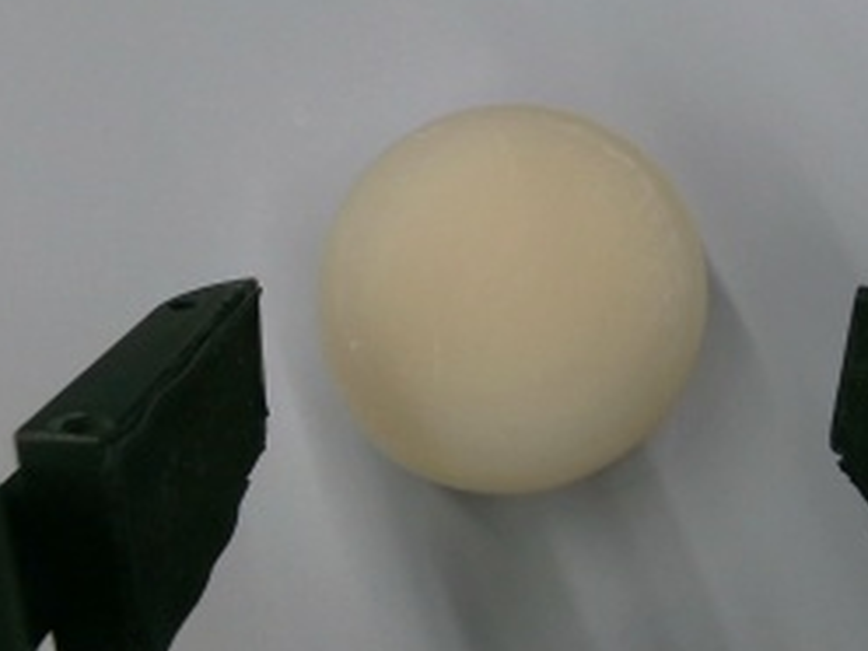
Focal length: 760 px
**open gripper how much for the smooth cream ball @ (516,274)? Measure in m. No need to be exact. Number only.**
0.06

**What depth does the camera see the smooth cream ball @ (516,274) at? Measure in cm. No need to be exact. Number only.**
12

